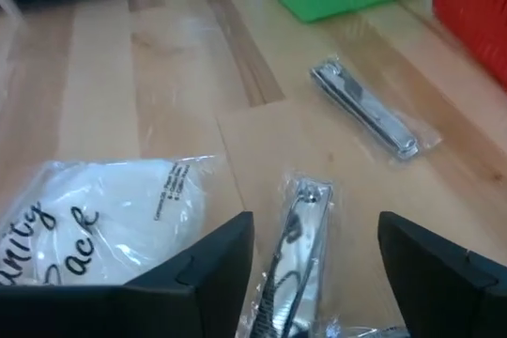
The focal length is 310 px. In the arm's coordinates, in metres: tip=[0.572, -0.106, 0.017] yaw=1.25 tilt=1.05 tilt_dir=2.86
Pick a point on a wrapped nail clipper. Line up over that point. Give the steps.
Wrapped nail clipper: pixel (297, 253)
Spot straight below the gripper: (321, 249)
Error right in the image ≈ -0.010 m
Error up in the image ≈ -0.002 m
Image right, in the arm's axes = (cos(yaw), sin(yaw)) = (cos(1.25), sin(1.25)) = (0.315, 0.949)
Image up, in the arm's axes = (-sin(yaw), cos(yaw)) = (-0.949, 0.315)
Move = error right × image right + error up × image up = -0.010 × (0.315, 0.949) + (-0.002) × (-0.949, 0.315) = (-0.001, -0.010) m
New position = tip + move = (0.572, -0.106) + (-0.001, -0.010) = (0.571, -0.116) m
Length of the move = √((-0.001)² + (-0.010)²) = 0.010 m
Lined up already (within 0.02 m)? 0.010 < 0.02, so yes
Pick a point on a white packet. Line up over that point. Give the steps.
White packet: pixel (96, 218)
Spot straight below the gripper: (321, 249)
Error right in the image ≈ -0.087 m
Error up in the image ≈ 0.005 m
Image right, in the arm's axes = (cos(yaw), sin(yaw)) = (cos(1.25), sin(1.25)) = (0.315, 0.949)
Image up, in the arm's axes = (-sin(yaw), cos(yaw)) = (-0.949, 0.315)
Move = error right × image right + error up × image up = -0.087 × (0.315, 0.949) + 0.005 × (-0.949, 0.315) = (-0.032, -0.081) m
New position = tip + move = (0.572, -0.106) + (-0.032, -0.081) = (0.540, -0.187) m
Length of the move = √((-0.032)² + (-0.081)²) = 0.087 m
Lined up already (within 0.02 m)? 0.087 ≥ 0.02, so no
